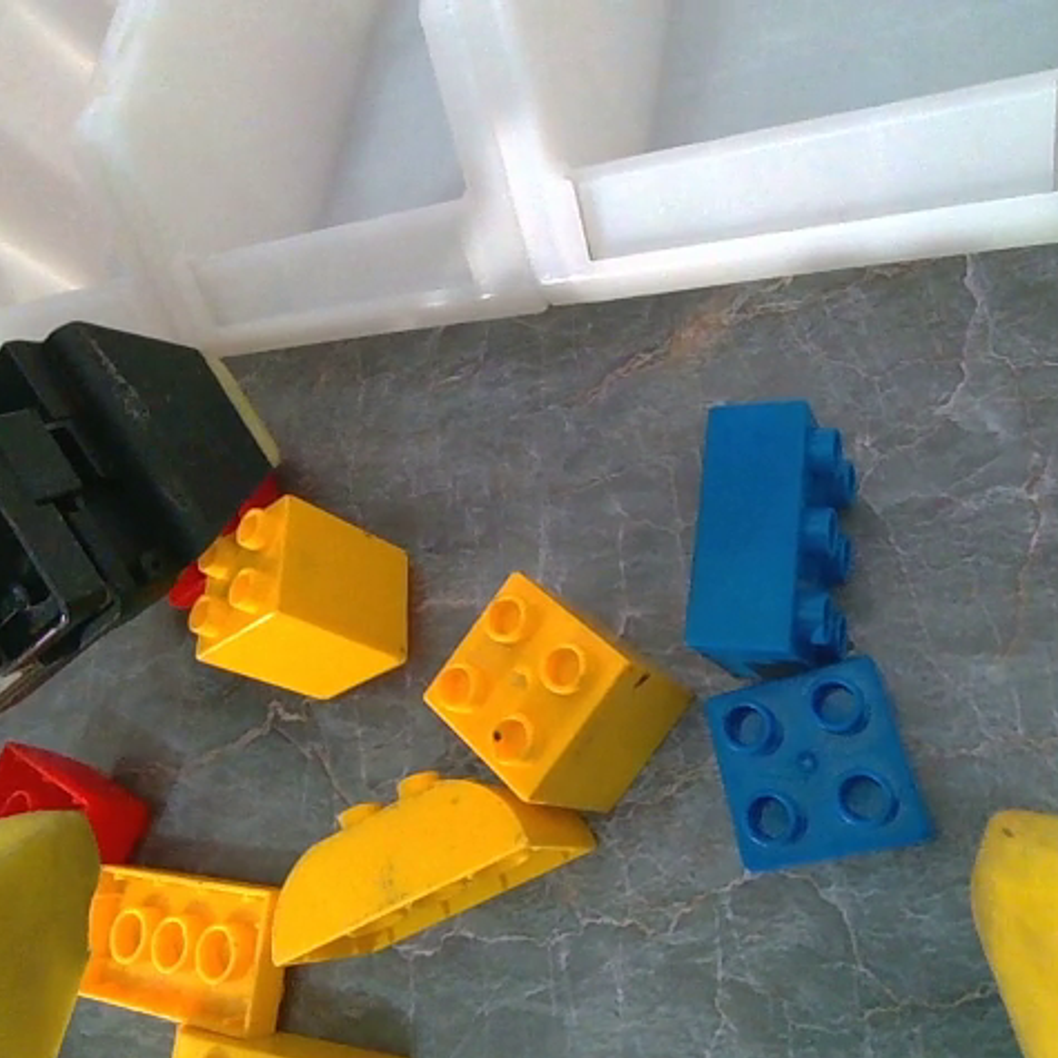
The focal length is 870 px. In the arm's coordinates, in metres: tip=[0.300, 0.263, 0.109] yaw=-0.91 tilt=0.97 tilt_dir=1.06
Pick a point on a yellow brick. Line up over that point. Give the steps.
Yellow brick: pixel (553, 700)
Where the gripper would land: (744, 872)
Error right in the image ≈ -0.026 m
Error up in the image ≈ 0.029 m
Image right, in the arm's axes = (cos(yaw), sin(yaw)) = (cos(-0.91), sin(-0.91)) = (0.614, -0.790)
Image up, in the arm's axes = (-sin(yaw), cos(yaw)) = (0.790, 0.614)
Move = error right × image right + error up × image up = -0.026 × (0.614, -0.790) + 0.029 × (0.790, 0.614) = (0.007, 0.038) m
New position = tip + move = (0.300, 0.263) + (0.007, 0.038) = (0.307, 0.301) m
Distance to move = √(0.007² + 0.038²) = 0.039 m
Lined up already (within 0.02 m)? 0.039 ≥ 0.02, so no
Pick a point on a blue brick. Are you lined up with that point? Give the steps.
Blue brick: pixel (820, 789)
Where the gripper would land: (744, 872)
Error right in the image ≈ 0.015 m
Error up in the image ≈ 0.013 m
Image right, in the arm's axes = (cos(yaw), sin(yaw)) = (cos(-0.91), sin(-0.91)) = (0.614, -0.790)
Image up, in the arm's axes = (-sin(yaw), cos(yaw)) = (0.790, 0.614)
Move = error right × image right + error up × image up = 0.015 × (0.614, -0.790) + 0.013 × (0.790, 0.614) = (0.019, -0.004) m
New position = tip + move = (0.300, 0.263) + (0.019, -0.004) = (0.319, 0.259) m
Distance to move = √(0.019² + (-0.004)²) = 0.019 m
Lined up (within 0.02 m)? 0.019 < 0.02, so yes
